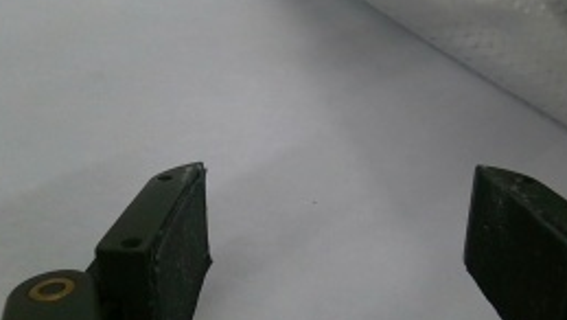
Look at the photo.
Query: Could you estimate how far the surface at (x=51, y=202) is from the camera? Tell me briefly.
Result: Around 0.131 m.
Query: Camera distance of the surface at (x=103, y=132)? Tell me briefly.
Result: Close to 0.146 m.
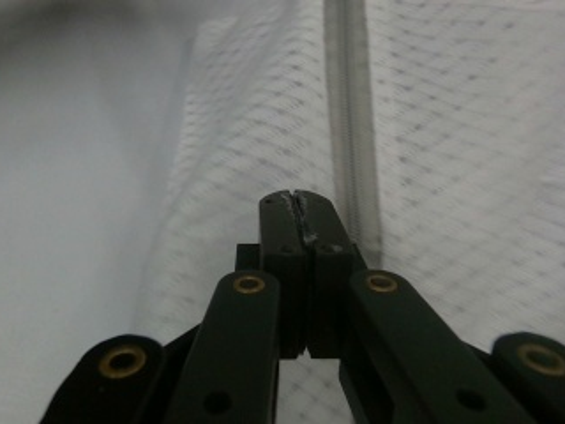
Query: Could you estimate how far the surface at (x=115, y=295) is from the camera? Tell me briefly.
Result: Around 0.155 m.
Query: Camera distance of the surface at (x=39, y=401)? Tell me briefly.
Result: Close to 0.145 m.
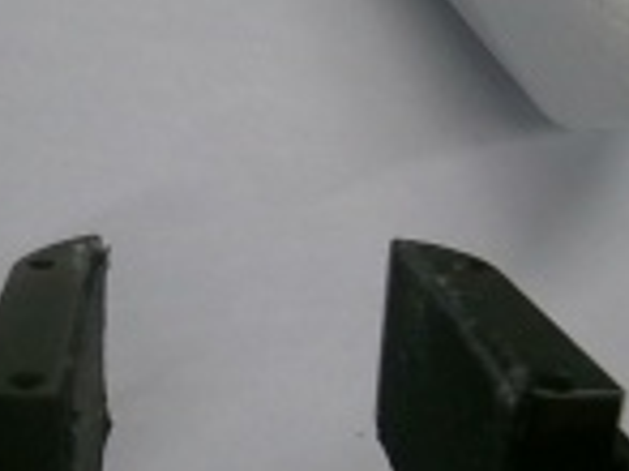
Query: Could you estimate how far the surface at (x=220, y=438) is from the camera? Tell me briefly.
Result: Around 0.146 m.
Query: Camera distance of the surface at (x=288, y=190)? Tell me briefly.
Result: Close to 0.175 m.
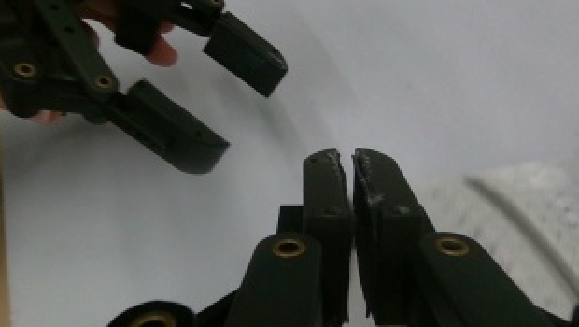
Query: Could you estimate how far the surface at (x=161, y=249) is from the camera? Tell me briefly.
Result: Around 0.224 m.
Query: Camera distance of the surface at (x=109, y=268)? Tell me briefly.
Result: Close to 0.229 m.
